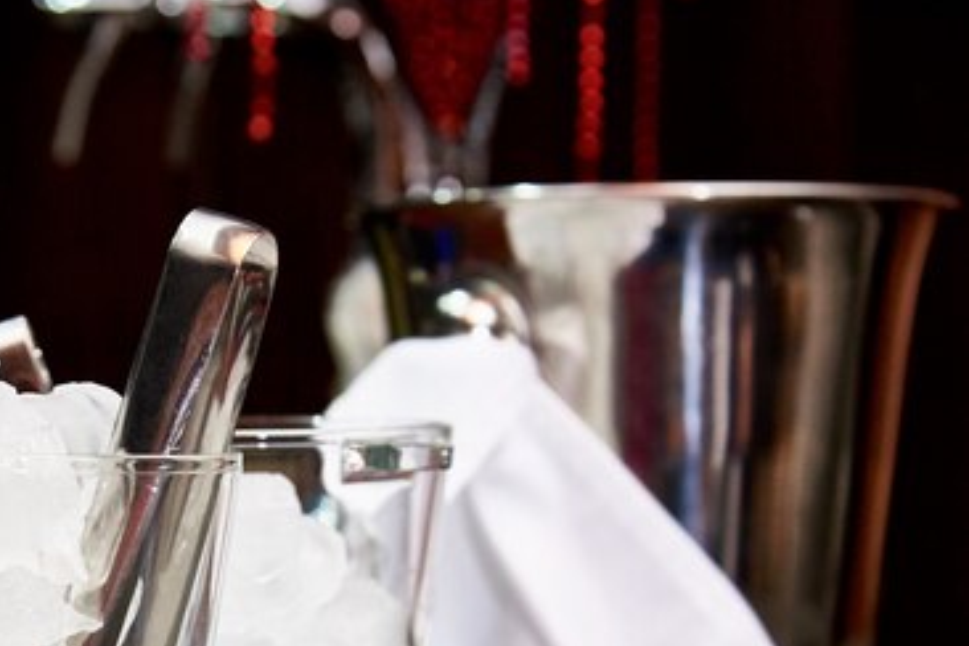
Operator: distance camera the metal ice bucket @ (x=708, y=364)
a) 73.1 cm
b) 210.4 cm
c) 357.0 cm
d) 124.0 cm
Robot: d
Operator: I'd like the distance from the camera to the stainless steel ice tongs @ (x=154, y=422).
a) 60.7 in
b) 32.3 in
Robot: b
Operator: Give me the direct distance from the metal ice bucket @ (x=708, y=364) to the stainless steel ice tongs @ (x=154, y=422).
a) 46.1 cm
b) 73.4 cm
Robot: a
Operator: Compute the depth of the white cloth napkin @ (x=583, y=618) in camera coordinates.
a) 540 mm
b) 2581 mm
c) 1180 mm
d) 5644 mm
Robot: c
